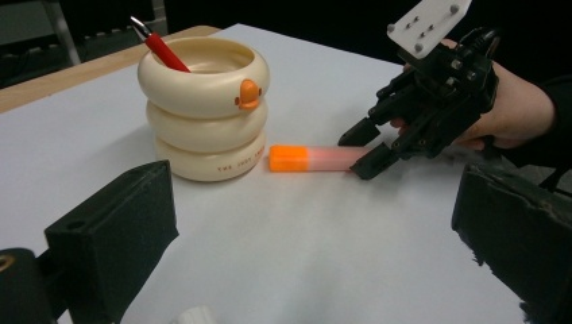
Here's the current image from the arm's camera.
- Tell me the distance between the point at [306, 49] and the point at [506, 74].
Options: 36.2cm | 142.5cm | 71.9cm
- 36.2cm
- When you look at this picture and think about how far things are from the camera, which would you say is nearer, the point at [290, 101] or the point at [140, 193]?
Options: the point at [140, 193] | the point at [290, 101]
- the point at [140, 193]
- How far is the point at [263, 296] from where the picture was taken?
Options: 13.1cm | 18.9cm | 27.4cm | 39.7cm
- 18.9cm
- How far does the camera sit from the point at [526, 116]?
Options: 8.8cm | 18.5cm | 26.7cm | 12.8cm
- 26.7cm
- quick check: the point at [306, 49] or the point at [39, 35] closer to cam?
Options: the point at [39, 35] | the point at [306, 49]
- the point at [306, 49]
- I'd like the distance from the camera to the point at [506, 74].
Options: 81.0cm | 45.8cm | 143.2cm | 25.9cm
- 25.9cm
